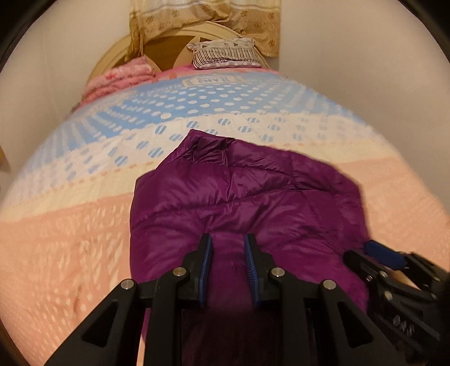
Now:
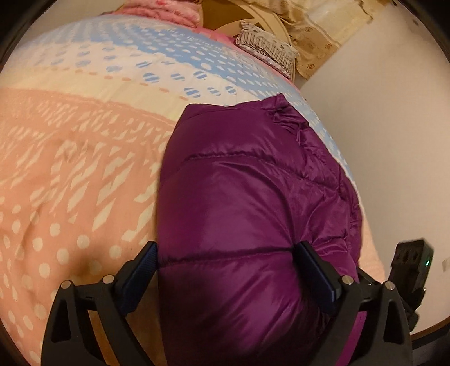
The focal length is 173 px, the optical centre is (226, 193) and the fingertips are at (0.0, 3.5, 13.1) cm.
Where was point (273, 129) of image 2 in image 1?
[183, 175]
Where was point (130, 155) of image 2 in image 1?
[119, 234]
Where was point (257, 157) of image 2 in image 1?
[168, 211]
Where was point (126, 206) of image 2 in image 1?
[126, 269]
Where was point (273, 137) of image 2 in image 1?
[180, 185]
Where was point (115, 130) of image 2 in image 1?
[107, 220]
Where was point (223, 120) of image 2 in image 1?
[148, 188]
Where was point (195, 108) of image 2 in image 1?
[138, 182]
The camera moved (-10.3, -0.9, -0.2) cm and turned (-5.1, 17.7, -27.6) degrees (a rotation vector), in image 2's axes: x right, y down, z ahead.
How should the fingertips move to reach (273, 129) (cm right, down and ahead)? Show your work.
Match in image 1: (183, 175)
Lens distortion: small
Corrected for the turn = (183, 175) rotated by (5.1, -17.7, 27.6) degrees = (140, 122)
Disparity in x = 140 - 273 = -133 px
Pixels from centre = 140 - 226 = -86 px
Depth = (focal length * move right - pixels from centre * move ahead) / disparity = (173 * (-10.3) - (-86) * (-0.2)) / (-133) = (-1781.9 - 17.2) / (-133) = -1799.1 / (-133) = 13.5 cm
Right of the camera ~ 3.9 cm
Down from the camera ~ -5.4 cm
From the fingertips = (right, down, depth) - fingertips = (3.9, -5.4, 13.5) - (0.0, 3.5, 13.1) = (3.9, -8.9, 0.4) cm
Would the fingertips close on that exact spot? no
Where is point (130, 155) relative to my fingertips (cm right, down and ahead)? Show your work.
Match in image 1: (119, 234)
Lens distortion: too large to triangulate
Depth by eye ~ 13.8 cm
Right of the camera ~ -8.8 cm
Down from the camera ~ -3.5 cm
From the fingertips = (right, down, depth) - fingertips = (-8.8, -3.5, 13.8) - (0.0, 3.5, 13.1) = (-8.8, -7.0, 0.7) cm
Would the fingertips close on that exact spot? no
